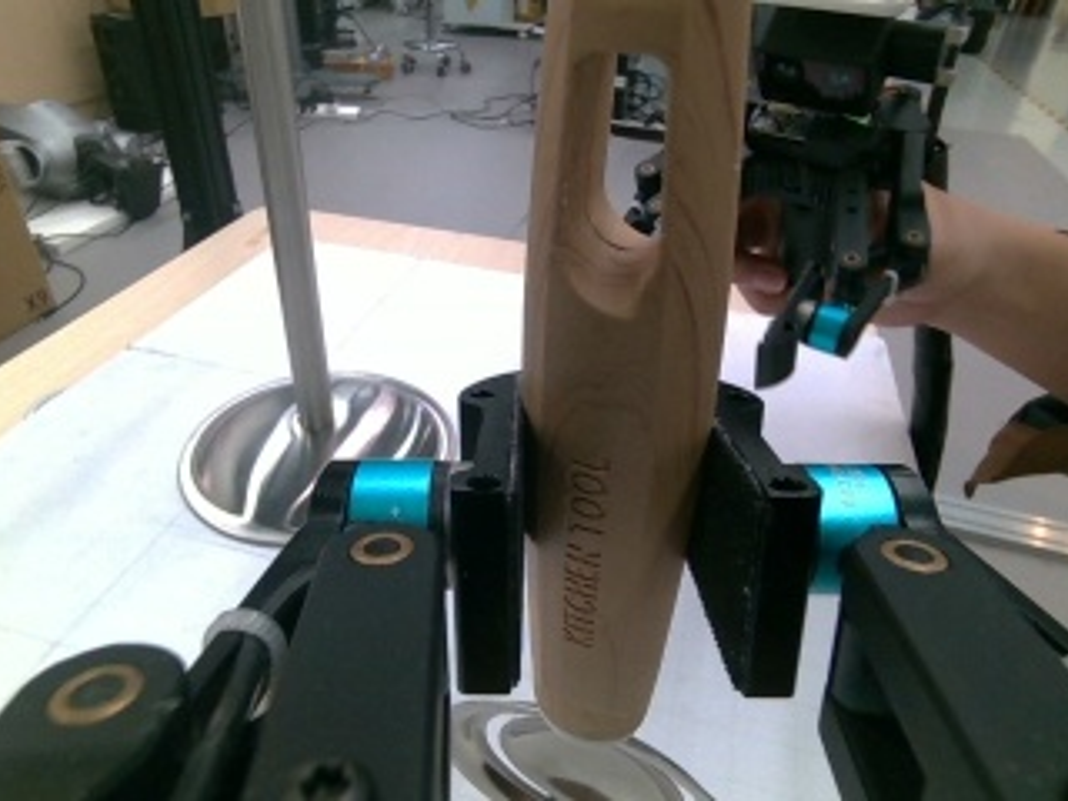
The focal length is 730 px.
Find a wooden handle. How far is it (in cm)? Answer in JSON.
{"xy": [625, 292], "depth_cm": 8.3}
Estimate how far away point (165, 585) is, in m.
0.327
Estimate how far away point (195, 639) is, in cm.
30.6
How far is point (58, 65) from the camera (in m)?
2.568
